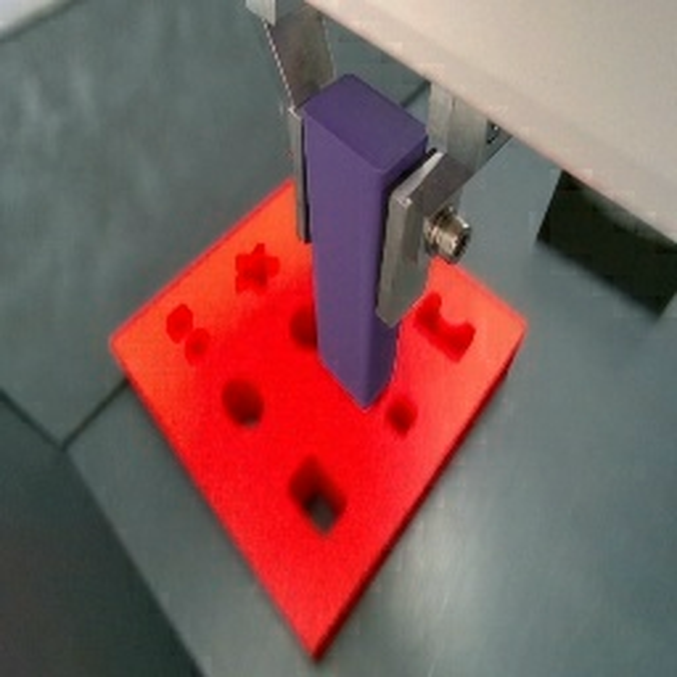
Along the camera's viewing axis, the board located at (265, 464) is 11 inches out.
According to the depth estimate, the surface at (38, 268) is 13 inches from the camera.
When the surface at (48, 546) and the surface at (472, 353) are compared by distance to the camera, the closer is the surface at (48, 546).
